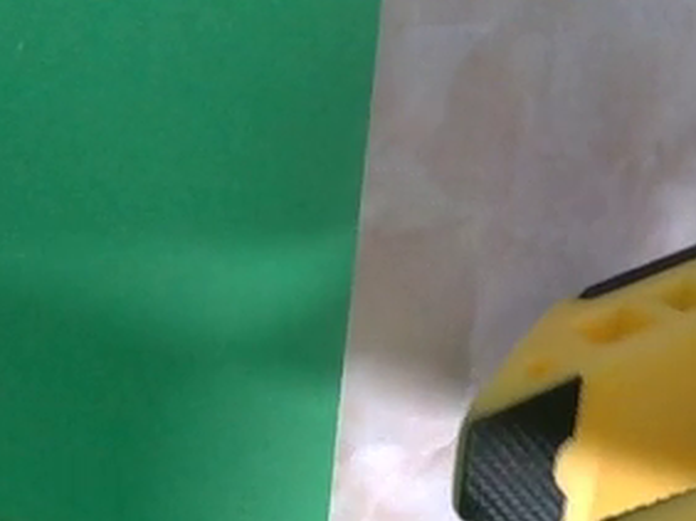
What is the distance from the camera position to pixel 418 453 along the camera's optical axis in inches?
6.14

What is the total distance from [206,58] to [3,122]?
26mm

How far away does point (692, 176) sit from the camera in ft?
0.682

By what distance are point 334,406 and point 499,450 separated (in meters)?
0.032

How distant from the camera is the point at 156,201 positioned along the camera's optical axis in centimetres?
11.4

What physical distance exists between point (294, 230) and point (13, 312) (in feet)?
0.130

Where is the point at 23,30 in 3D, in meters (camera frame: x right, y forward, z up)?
(-0.032, 0.100, 0.022)

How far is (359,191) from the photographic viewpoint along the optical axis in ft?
0.450

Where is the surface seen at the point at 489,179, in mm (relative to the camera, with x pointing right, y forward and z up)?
(23, 158, 13)

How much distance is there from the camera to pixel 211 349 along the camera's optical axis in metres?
0.122

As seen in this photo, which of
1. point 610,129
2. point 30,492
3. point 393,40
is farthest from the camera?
point 610,129

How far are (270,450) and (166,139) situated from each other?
4.5 cm

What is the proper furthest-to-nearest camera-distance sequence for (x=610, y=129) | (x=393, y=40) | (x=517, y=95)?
(x=610, y=129) → (x=517, y=95) → (x=393, y=40)

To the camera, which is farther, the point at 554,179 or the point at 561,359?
the point at 554,179

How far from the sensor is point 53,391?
0.107 meters

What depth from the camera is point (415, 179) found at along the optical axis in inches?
5.71

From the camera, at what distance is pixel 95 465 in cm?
11.3

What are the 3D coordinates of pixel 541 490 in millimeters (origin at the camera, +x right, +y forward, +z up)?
(24, 118, -29)

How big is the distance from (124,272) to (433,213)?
0.177 feet

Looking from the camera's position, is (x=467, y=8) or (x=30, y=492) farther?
(x=467, y=8)

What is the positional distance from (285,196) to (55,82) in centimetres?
3.4

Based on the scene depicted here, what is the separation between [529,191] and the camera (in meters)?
0.166

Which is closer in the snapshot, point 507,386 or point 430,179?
point 507,386
